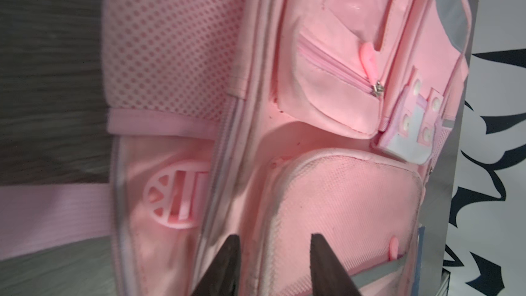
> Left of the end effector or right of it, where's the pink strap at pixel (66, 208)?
left
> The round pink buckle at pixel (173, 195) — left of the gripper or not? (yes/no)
Yes.
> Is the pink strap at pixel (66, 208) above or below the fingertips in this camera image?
Above.
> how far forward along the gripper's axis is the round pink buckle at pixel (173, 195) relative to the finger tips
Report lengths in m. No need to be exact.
0.02
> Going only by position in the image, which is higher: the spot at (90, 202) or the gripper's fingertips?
The spot at (90, 202).
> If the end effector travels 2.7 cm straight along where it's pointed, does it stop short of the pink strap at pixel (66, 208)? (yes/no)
No.
